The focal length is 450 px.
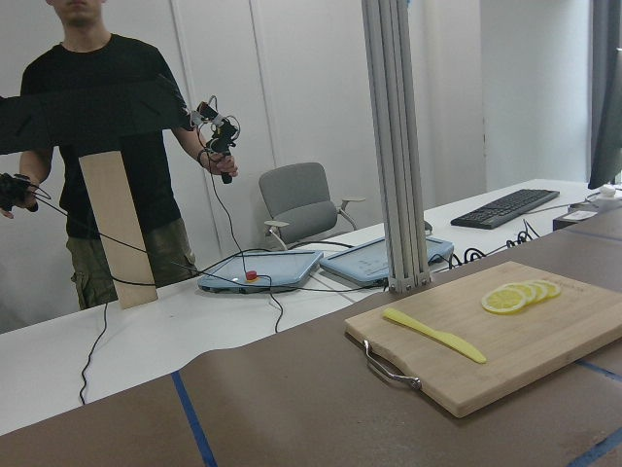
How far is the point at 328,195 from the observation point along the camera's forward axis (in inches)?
105.80

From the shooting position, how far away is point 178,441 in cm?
48.2

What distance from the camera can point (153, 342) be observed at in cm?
95.2

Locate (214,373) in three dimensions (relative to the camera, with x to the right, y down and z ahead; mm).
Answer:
(-128, 181, 596)

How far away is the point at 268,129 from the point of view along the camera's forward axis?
2610 mm

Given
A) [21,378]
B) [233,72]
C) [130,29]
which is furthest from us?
[233,72]

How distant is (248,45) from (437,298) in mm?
2191

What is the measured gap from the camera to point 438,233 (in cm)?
135.3

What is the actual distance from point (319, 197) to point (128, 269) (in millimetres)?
1617

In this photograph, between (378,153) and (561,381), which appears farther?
(378,153)

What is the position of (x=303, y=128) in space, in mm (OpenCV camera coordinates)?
(-47, -643, 2711)

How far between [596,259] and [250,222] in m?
2.08

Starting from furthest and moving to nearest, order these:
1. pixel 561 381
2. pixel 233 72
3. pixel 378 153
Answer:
pixel 233 72 → pixel 378 153 → pixel 561 381

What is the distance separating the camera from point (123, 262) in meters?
1.14

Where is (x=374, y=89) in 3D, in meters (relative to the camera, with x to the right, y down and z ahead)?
(0.092, -0.215, 0.661)

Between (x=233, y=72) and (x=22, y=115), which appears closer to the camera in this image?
(x=22, y=115)

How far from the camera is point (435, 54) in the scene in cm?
265.2

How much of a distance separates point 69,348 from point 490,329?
86.9 cm

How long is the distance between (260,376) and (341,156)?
2404mm

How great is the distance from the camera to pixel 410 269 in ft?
2.42

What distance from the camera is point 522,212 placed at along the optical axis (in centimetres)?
141.8

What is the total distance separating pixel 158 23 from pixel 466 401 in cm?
236.1
